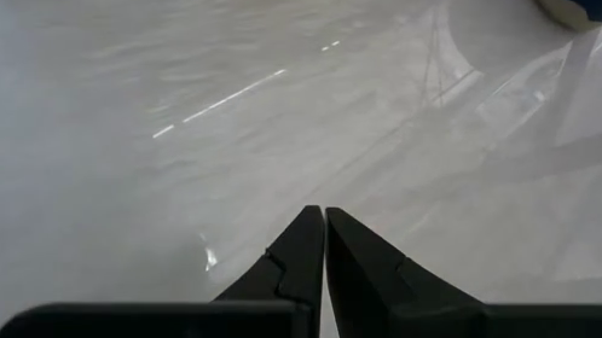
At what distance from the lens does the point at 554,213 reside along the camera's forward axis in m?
0.31

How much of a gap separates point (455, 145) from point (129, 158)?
212 mm

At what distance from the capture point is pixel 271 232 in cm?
20.6

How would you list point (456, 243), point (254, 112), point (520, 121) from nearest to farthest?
point (254, 112) < point (456, 243) < point (520, 121)

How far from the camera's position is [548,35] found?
0.36 m

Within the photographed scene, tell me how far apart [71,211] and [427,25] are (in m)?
0.26

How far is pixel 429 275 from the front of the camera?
0.224 ft

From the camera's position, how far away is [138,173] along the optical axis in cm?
18.2

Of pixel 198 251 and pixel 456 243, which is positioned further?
pixel 456 243

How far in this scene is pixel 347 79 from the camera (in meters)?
0.25

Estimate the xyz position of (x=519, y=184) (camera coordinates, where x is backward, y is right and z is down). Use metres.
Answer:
(-0.301, 0.165, 0.011)

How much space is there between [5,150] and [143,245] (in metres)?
0.07

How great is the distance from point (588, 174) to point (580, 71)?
0.10 metres

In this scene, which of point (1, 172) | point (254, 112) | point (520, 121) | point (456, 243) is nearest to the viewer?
point (1, 172)

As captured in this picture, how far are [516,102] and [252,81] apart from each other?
226 mm

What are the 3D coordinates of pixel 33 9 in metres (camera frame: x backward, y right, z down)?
(-0.175, -0.125, -0.075)

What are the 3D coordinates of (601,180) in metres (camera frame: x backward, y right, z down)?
(-0.345, 0.260, 0.010)

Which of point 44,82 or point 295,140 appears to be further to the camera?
point 295,140

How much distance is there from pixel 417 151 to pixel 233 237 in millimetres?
136

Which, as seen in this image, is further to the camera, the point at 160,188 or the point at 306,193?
the point at 306,193

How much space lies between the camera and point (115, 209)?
0.17m

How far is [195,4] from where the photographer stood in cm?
21.2

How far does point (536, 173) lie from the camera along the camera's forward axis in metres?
0.31
